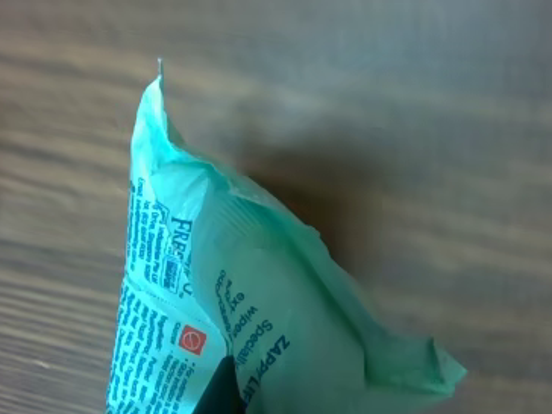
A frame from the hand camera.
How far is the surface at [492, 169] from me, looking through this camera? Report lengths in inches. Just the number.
6
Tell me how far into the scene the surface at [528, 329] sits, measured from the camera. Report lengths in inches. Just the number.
6
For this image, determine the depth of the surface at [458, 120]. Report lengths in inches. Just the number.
6
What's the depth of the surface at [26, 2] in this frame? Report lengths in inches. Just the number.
7
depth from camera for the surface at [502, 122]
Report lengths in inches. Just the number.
6
